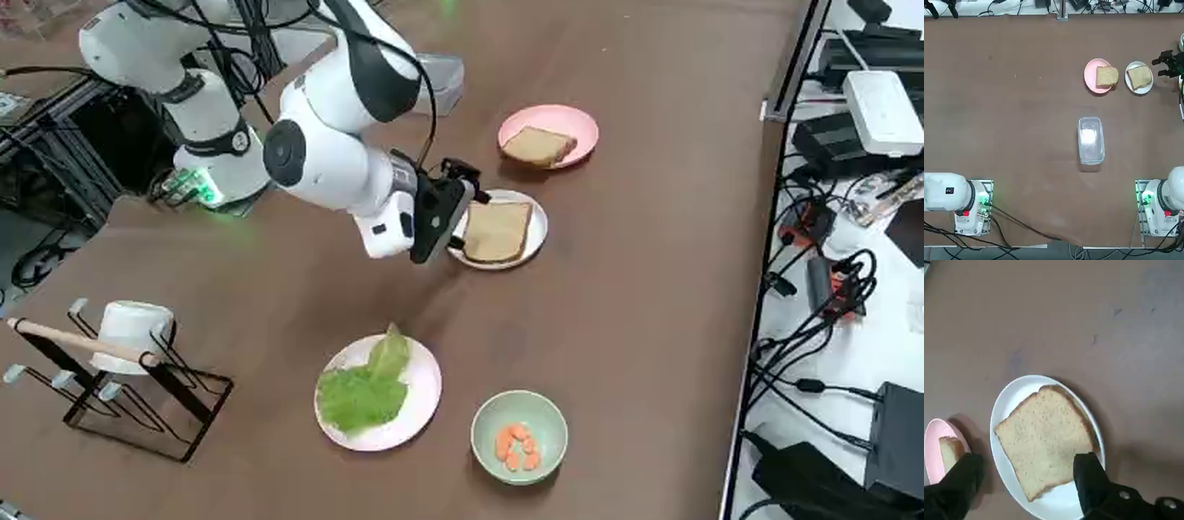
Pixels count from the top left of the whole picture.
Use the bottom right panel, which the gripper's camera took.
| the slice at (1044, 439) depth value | 246 mm |
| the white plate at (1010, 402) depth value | 300 mm |
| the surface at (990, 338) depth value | 333 mm |
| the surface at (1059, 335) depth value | 250 mm |
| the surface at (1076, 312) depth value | 234 mm |
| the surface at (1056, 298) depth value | 249 mm |
